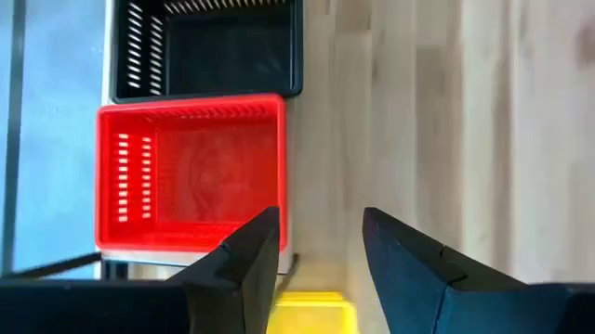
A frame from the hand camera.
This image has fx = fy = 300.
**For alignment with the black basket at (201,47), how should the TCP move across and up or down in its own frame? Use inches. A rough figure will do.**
You'd move 5 in left and 3 in up.

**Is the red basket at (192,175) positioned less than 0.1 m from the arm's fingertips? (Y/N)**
N

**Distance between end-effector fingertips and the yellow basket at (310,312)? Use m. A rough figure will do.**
Around 0.24 m to the yellow basket at (310,312).

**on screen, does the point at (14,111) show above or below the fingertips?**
The point at (14,111) appears above the fingertips in the frame.

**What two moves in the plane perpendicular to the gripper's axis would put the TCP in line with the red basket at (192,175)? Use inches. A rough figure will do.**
Shift 5 in left and 2 in down.

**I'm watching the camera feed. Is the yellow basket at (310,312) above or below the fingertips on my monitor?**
In the picture, the yellow basket at (310,312) is below the fingertips.

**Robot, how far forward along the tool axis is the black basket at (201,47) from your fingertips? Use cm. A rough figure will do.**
About 26 cm.

